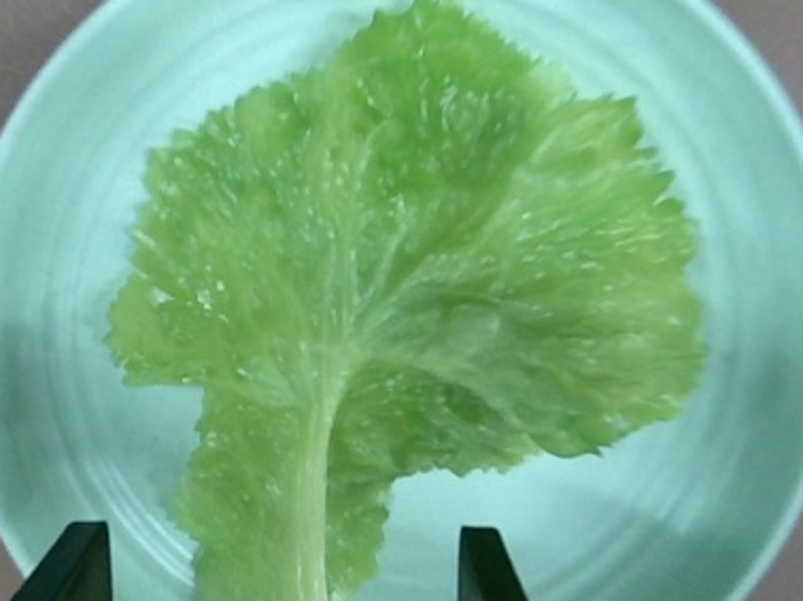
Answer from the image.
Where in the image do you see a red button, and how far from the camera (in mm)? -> I can't find the red button in this picture.
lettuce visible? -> Yes.
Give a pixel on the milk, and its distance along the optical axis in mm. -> No milk in view, so I can't say.
